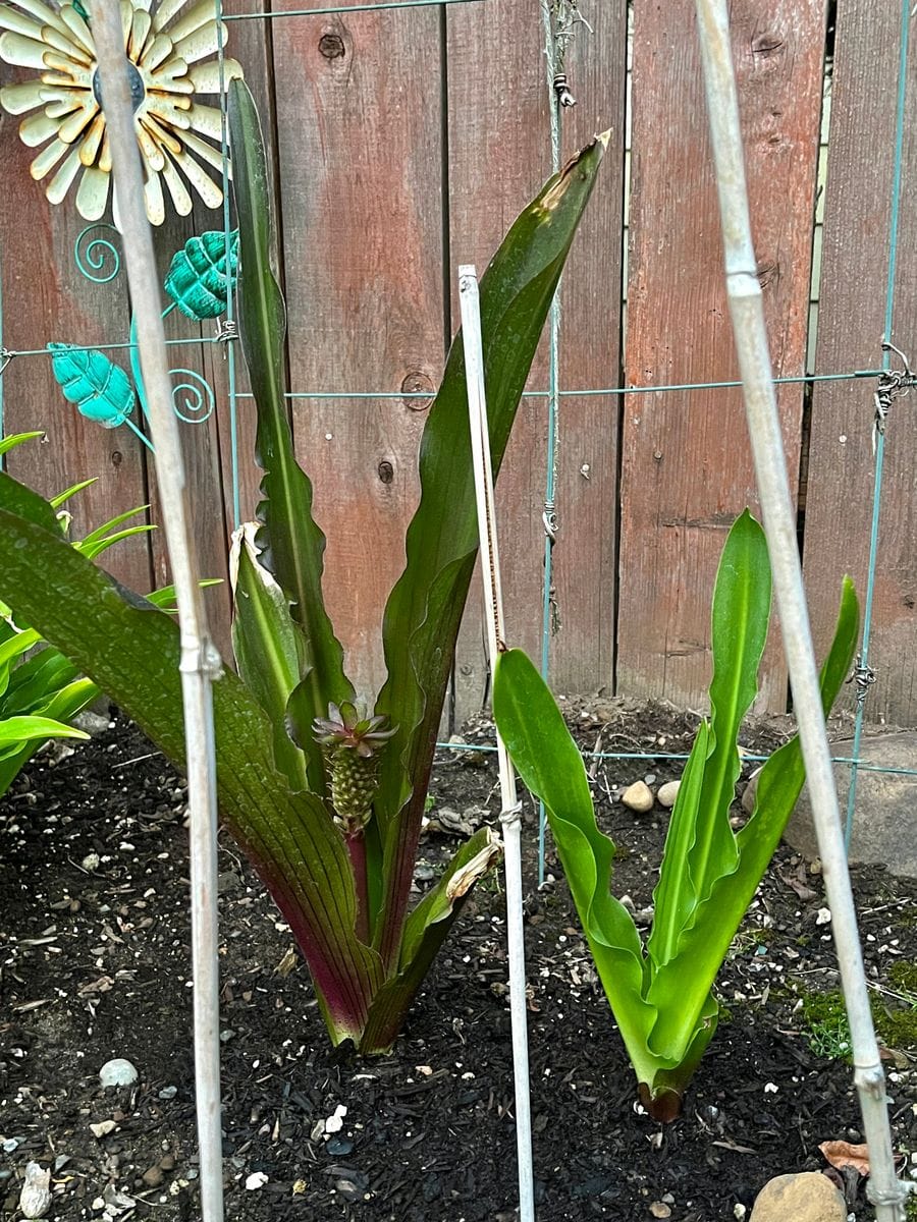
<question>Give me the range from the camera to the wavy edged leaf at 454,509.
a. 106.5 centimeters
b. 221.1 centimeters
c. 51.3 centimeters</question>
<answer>a</answer>
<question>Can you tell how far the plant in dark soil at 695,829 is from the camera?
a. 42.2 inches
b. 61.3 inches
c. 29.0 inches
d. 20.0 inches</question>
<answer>a</answer>
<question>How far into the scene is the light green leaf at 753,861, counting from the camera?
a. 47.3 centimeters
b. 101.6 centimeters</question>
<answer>b</answer>
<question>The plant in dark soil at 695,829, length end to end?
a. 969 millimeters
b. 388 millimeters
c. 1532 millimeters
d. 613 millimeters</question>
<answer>b</answer>
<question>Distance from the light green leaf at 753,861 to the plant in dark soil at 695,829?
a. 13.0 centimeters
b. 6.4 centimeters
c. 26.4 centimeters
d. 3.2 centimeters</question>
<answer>b</answer>
